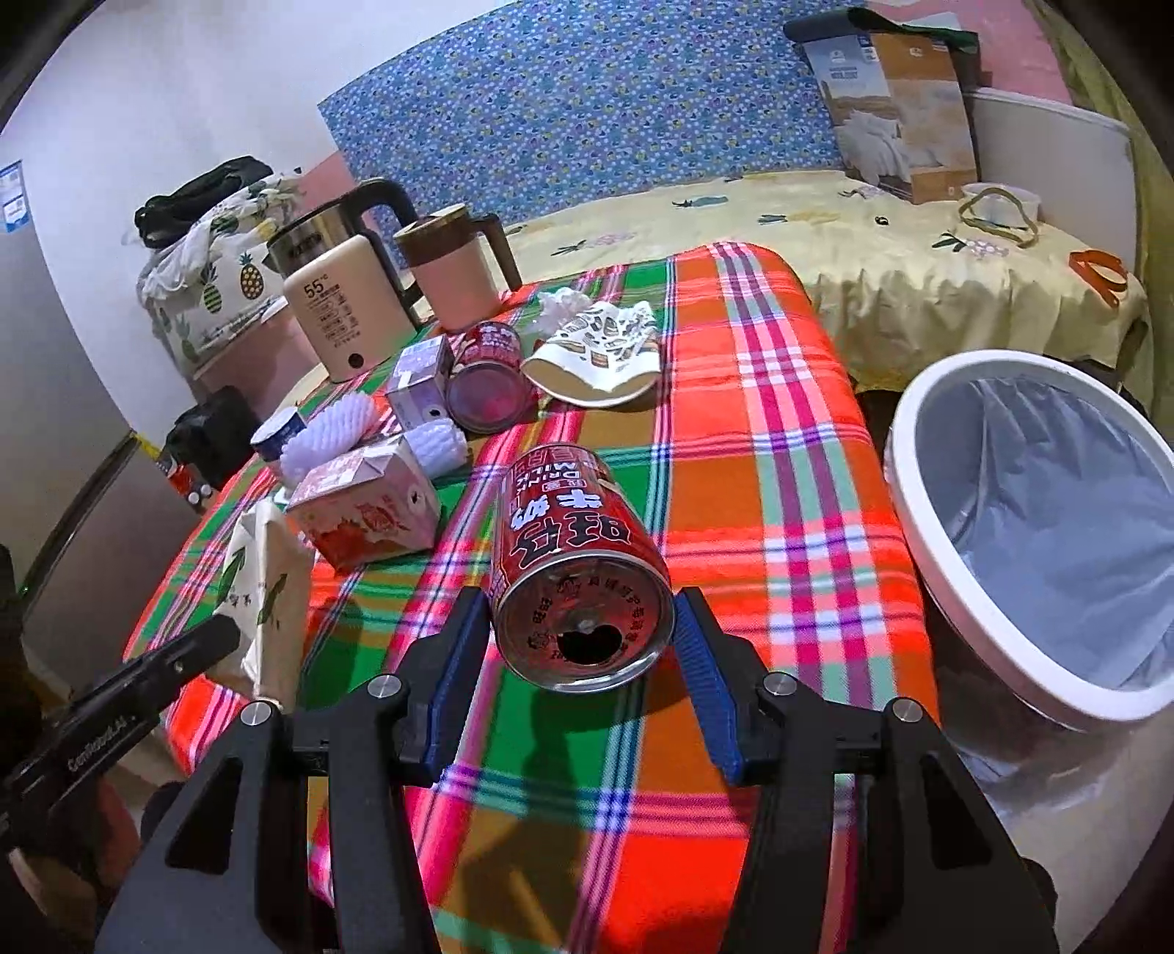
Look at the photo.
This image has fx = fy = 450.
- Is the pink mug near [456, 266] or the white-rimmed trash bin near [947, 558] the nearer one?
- Going with the white-rimmed trash bin.
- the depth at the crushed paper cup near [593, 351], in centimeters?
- Looks like 27.7 cm.
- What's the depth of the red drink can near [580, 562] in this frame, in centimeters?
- About 10.2 cm.
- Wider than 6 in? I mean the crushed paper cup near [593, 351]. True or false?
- false
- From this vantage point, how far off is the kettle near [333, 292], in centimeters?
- 43.7 cm from the camera.
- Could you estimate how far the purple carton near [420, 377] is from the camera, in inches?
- About 10.4 in.
